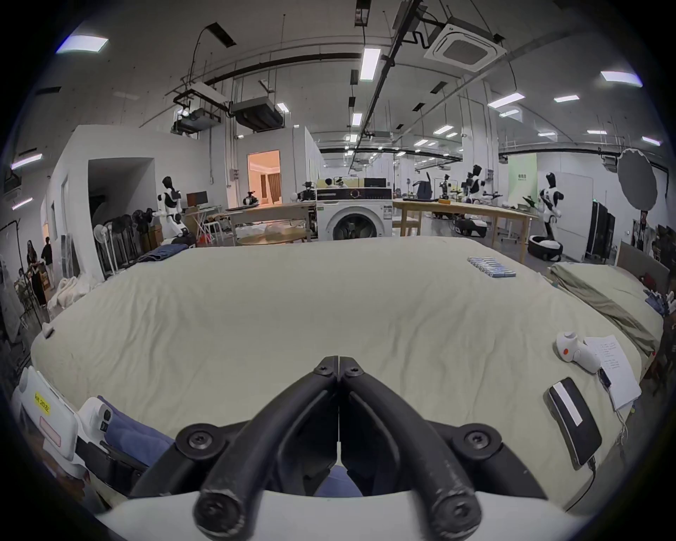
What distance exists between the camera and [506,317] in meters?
0.346

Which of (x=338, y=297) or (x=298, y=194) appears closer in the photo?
(x=338, y=297)

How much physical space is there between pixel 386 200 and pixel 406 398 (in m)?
1.436

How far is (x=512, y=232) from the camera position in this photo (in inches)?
133.43

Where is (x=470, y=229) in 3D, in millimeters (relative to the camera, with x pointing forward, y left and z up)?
(3548, -2772, 851)

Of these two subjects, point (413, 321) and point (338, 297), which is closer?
point (413, 321)

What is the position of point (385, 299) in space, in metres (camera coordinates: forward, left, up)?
(0.470, -0.113, -0.070)

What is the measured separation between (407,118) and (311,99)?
169.82 inches

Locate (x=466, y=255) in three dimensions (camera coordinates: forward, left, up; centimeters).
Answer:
(74.8, -55.2, 6.6)

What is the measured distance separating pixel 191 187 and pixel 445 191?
777.0 centimetres

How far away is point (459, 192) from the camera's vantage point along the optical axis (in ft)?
17.938

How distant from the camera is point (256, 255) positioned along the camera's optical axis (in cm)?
84.7

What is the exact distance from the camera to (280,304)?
46.3 centimetres

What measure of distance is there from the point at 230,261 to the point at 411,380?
79.9 centimetres

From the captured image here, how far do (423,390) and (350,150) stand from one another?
853.0 centimetres

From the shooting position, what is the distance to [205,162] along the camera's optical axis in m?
4.793

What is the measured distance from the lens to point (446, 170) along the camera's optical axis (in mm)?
6560

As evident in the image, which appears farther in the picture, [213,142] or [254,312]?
[213,142]

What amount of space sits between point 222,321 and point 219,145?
6.739 m

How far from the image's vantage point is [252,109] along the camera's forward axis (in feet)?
12.456

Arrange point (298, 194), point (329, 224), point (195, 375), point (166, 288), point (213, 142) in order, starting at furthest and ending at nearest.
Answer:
point (213, 142), point (298, 194), point (329, 224), point (166, 288), point (195, 375)

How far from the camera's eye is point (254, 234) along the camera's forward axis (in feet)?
6.674

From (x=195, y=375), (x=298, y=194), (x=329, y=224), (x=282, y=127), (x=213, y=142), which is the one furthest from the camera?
(x=282, y=127)
